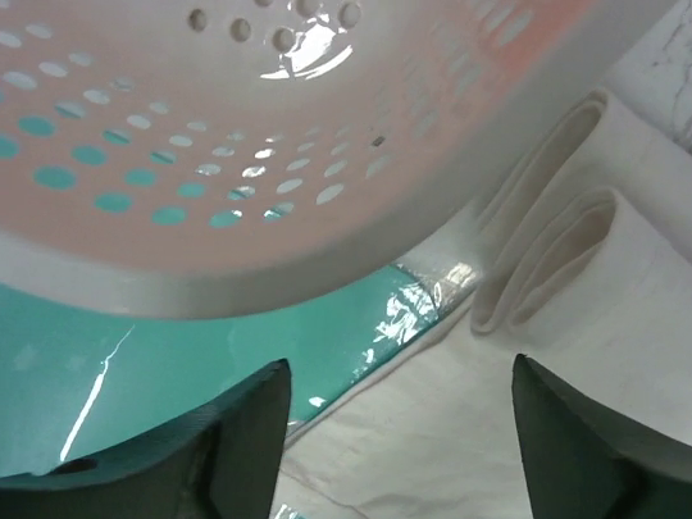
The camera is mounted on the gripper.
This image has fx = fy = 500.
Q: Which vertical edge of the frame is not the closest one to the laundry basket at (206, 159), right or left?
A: Right
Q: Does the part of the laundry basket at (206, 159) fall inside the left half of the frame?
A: Yes
